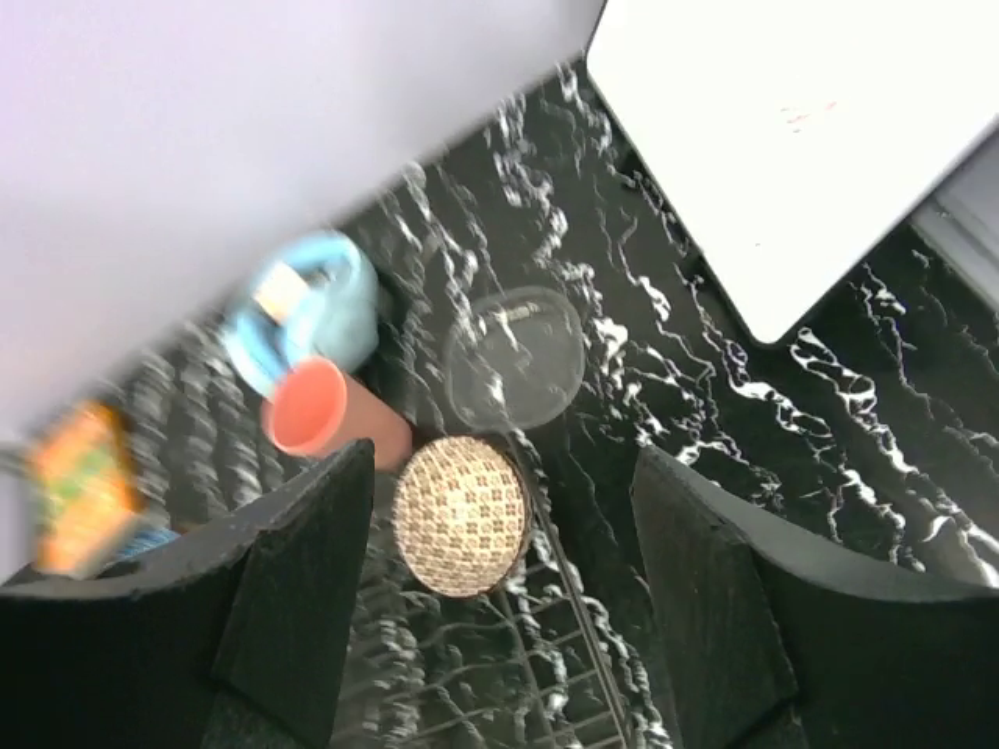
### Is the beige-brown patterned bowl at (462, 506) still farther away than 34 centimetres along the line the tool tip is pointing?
No.

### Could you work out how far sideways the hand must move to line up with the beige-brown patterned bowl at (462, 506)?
Should be 3.3 centimetres left.

